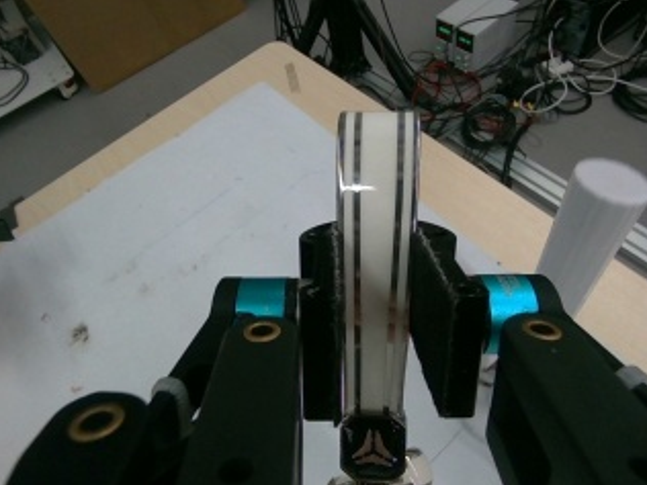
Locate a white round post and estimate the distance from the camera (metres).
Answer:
(596,230), 0.123 metres

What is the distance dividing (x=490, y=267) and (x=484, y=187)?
0.106 meters

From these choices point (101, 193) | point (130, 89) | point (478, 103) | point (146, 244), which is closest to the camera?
point (146, 244)

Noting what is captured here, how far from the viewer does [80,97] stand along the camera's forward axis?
6.102 feet

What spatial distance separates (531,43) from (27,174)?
1818 mm

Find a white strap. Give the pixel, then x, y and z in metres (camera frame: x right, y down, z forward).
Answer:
(377, 265), at (0.011, 0.005, 0.091)

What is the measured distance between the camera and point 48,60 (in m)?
1.870

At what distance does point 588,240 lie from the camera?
12.7 cm

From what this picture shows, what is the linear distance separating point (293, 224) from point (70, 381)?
0.255 m

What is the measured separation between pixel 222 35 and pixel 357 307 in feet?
6.802

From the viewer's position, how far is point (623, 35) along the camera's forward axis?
1394mm

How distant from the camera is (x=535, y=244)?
41.4 cm

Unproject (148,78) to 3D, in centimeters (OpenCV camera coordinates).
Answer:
(-72.1, -67.6, 183.5)

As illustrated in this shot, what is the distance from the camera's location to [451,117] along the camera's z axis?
4.466ft

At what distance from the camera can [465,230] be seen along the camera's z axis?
1.427 feet

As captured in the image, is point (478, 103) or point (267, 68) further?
point (478, 103)

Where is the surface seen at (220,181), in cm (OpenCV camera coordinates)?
(-11.8, -7.0, 51.0)

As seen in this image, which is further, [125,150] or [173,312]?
[125,150]

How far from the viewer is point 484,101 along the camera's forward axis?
132.9 centimetres
